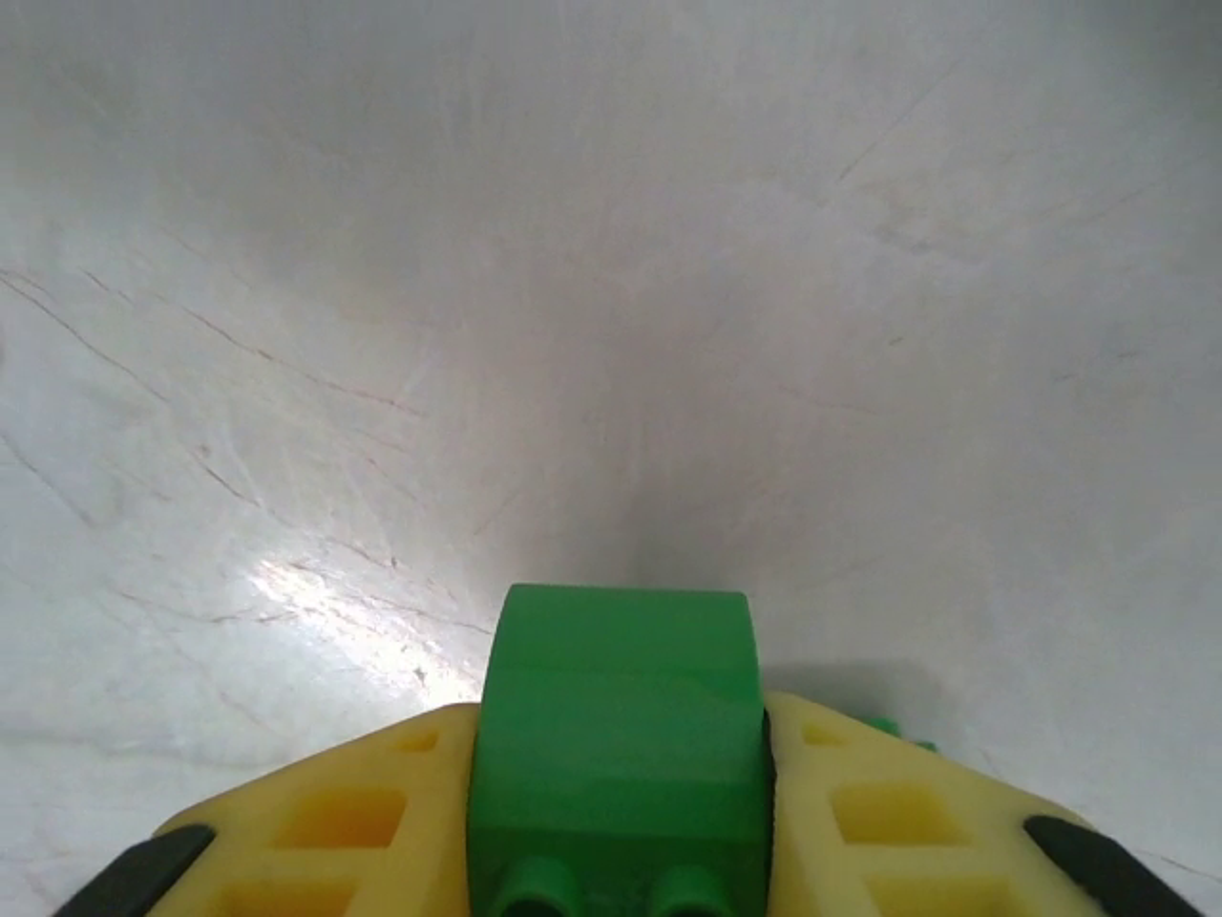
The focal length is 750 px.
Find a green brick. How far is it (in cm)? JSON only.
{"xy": [621, 801], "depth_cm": 7.8}
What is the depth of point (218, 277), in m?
0.122
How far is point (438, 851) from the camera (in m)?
0.060
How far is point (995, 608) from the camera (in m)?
0.119
